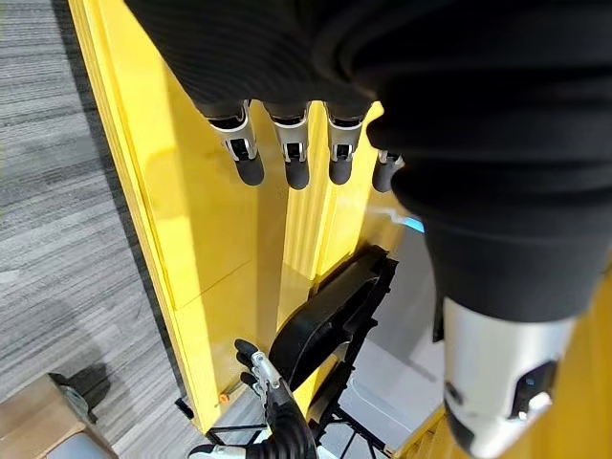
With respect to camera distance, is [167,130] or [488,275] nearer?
[488,275]

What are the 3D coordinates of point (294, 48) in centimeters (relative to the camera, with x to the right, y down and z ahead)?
(-0.4, -4.3, 6.5)

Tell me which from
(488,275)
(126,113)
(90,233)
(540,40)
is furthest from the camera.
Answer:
(90,233)

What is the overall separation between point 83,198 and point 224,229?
0.894 ft

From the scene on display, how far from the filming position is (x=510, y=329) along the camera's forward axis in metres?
0.07

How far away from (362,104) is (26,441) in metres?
0.90

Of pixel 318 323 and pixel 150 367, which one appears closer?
pixel 318 323

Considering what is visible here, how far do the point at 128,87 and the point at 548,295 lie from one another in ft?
1.70

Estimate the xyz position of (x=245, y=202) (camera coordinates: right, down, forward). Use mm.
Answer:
(-166, -110, 730)

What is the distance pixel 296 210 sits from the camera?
295mm

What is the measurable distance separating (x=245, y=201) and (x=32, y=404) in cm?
64.1

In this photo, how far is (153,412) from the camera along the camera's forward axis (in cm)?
113.5

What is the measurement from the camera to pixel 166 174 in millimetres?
521

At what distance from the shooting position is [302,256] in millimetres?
322

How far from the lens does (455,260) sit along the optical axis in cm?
6.4

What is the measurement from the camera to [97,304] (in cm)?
73.4

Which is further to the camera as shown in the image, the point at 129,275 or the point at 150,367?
the point at 150,367

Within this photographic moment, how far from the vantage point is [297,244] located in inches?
12.44

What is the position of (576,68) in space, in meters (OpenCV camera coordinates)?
(0.036, -0.025, 0.041)

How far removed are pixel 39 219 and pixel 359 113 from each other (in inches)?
26.65

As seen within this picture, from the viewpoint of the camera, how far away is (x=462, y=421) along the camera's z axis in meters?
0.09

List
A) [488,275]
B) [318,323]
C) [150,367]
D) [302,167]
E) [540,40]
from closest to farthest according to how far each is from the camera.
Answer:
[540,40] → [488,275] → [302,167] → [318,323] → [150,367]

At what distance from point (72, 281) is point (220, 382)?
60.6 centimetres
